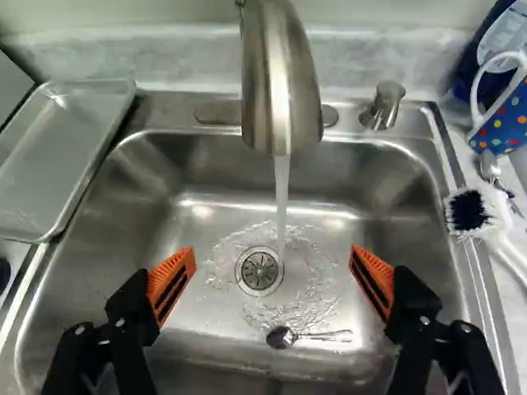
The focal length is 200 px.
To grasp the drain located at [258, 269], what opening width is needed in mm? 110
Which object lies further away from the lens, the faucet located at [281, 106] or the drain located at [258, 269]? drain
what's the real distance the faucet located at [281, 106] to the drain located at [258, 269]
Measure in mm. 410
